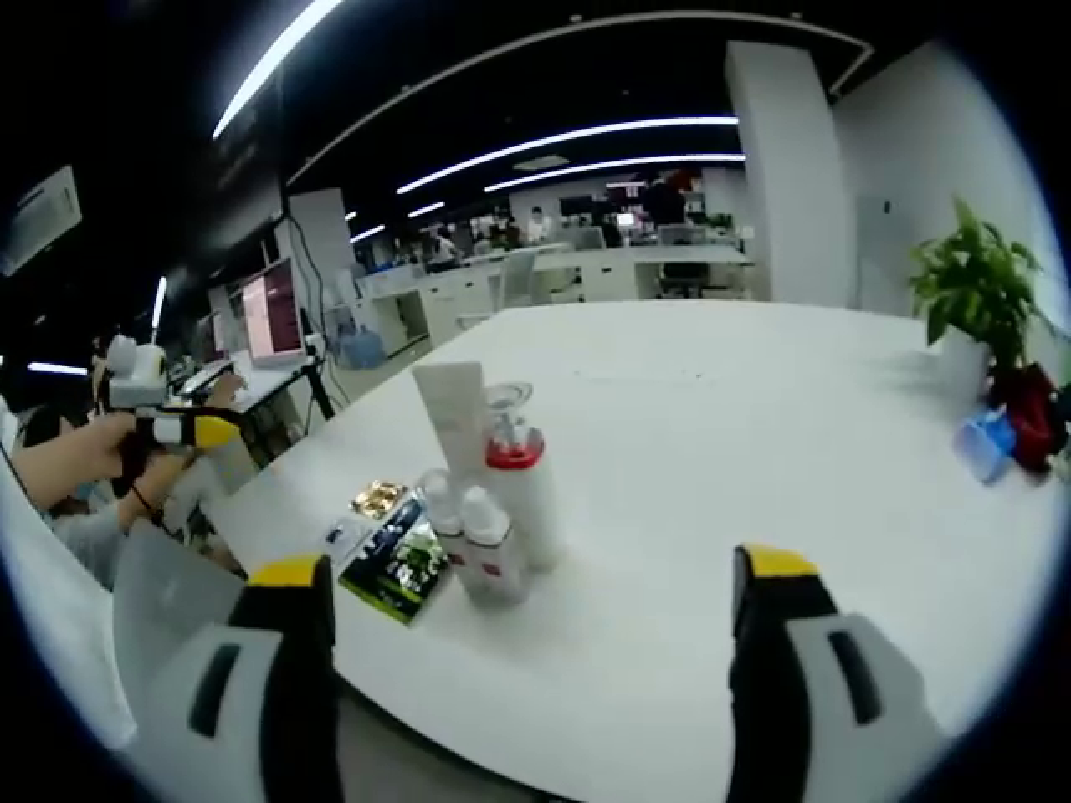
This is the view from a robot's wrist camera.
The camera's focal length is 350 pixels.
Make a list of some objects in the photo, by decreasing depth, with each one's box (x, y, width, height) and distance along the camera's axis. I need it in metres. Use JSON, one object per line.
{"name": "computer monitor", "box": [559, 196, 35, 21], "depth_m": 4.653}
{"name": "office chair", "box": [567, 226, 39, 25], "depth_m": 3.791}
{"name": "blue water jug", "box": [341, 325, 46, 45], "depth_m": 3.395}
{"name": "office chair", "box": [658, 224, 48, 22], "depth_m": 3.037}
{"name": "office chair", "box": [659, 263, 51, 36], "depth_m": 2.958}
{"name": "office chair", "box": [457, 253, 90, 77], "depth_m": 2.090}
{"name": "computer monitor", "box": [243, 259, 62, 109], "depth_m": 0.668}
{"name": "gold foil packet", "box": [350, 480, 58, 40], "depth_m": 0.411}
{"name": "black green packet", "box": [340, 497, 108, 127], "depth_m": 0.301}
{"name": "white squeeze tube", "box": [412, 361, 72, 126], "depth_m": 0.251}
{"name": "small white bottle", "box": [418, 470, 66, 126], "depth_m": 0.234}
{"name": "small white bottle", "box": [485, 415, 79, 157], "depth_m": 0.233}
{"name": "small white bottle", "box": [460, 485, 69, 117], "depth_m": 0.228}

